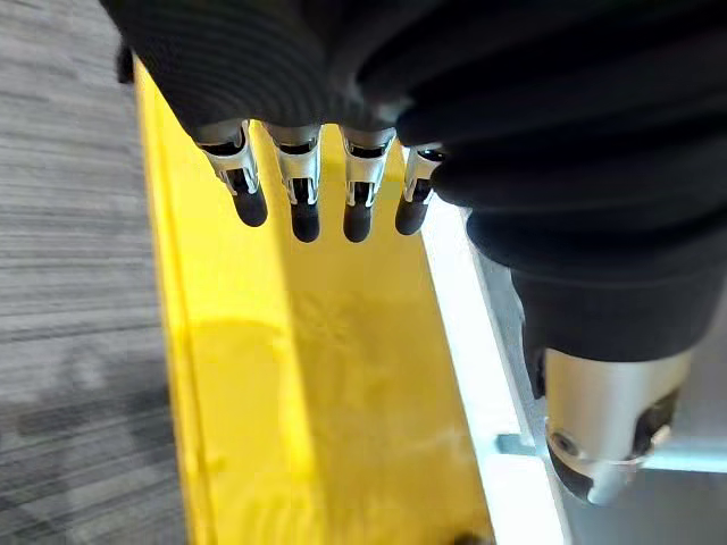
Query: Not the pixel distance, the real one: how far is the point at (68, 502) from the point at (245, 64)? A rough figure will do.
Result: Somewhere around 69 cm.
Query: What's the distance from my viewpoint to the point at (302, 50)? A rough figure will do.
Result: Maybe 6 cm.
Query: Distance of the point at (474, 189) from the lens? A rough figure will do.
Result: Approximately 6 cm.
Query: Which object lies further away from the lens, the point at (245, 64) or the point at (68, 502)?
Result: The point at (68, 502), it's more distant.
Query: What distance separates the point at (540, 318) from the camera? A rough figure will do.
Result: I'd estimate 6 cm.
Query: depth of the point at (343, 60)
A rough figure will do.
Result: Estimated at 6 cm.
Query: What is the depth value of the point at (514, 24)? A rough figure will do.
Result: 5 cm from the camera.
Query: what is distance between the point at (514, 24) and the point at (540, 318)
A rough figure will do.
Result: That's roughly 5 cm.
